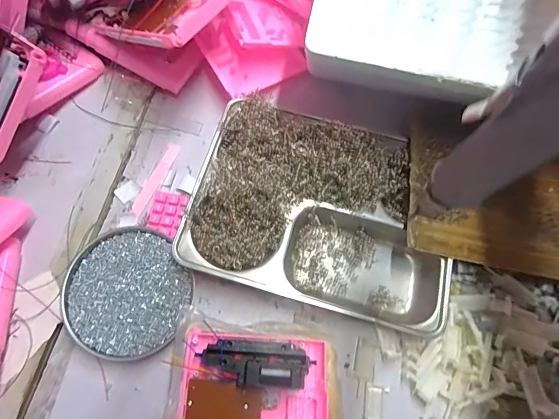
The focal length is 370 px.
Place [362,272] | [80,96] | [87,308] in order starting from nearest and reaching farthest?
1. [87,308]
2. [362,272]
3. [80,96]

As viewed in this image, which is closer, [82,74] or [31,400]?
[31,400]

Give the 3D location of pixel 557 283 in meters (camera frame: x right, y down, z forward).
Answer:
(0.299, 0.080, 0.428)

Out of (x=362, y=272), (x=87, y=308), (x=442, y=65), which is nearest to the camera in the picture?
(x=442, y=65)

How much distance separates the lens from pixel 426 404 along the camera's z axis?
1.257 ft

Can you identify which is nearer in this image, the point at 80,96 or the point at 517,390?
the point at 517,390

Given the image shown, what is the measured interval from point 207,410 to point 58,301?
0.625ft

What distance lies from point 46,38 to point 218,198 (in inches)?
13.15

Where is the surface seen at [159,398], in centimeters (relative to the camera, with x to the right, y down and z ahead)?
(-12.0, 18.7, 35.7)

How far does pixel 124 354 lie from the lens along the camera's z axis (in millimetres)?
363

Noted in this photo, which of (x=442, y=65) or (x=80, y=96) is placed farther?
(x=80, y=96)

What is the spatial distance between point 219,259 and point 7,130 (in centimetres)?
25.6

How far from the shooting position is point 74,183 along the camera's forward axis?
0.425 metres

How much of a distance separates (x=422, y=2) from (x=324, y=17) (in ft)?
0.279

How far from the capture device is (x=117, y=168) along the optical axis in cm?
44.0

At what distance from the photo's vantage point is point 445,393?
38.9 centimetres

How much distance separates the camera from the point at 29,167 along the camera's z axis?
429 millimetres

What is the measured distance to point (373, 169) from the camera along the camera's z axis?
416 millimetres

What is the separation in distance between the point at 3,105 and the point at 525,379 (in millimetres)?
580

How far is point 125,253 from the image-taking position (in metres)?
0.396

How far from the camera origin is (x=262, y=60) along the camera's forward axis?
498 millimetres

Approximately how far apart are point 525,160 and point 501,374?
27.4 centimetres

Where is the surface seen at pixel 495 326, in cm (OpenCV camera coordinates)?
(21.3, 11.7, 38.8)
